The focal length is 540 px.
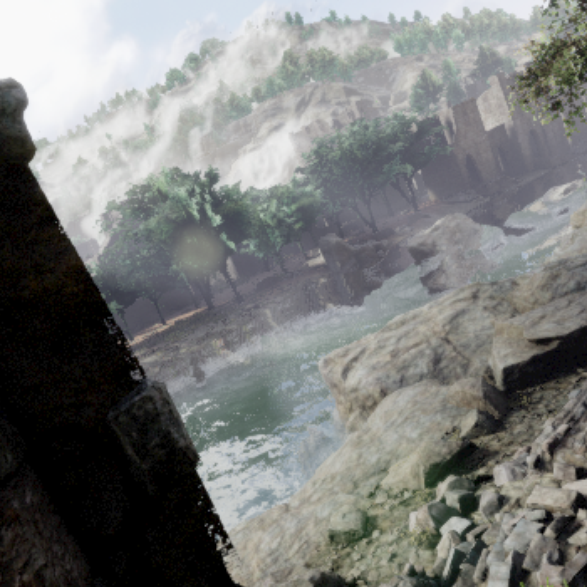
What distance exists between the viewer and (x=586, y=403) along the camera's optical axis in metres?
9.54

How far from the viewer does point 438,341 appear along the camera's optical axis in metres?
16.7

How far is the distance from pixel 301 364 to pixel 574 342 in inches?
715

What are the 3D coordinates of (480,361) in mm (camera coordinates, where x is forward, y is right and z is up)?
(15680, 5218, -1942)

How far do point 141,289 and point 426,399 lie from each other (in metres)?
37.4

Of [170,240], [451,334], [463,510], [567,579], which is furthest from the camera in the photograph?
[170,240]

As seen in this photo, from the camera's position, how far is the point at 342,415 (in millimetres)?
17854

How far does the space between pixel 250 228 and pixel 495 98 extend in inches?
1701

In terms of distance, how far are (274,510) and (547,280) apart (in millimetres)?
10582

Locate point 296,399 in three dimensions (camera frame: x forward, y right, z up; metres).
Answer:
(25.07, 0.05, -5.01)

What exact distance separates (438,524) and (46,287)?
25.5 ft

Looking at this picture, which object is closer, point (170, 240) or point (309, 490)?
point (309, 490)

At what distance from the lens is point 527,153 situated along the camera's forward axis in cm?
7201

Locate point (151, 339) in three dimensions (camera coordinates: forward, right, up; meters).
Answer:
(42.60, -11.59, -3.77)

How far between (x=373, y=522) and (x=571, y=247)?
15941 mm

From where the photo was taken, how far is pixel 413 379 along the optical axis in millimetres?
15942

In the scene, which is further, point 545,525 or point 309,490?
point 309,490

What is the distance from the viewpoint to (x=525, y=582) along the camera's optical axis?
248 inches

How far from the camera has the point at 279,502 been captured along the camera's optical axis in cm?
1766

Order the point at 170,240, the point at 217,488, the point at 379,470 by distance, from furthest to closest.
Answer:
the point at 170,240 > the point at 217,488 > the point at 379,470

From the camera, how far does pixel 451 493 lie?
8863 mm

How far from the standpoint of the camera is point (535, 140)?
242ft

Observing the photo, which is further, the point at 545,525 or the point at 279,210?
the point at 279,210
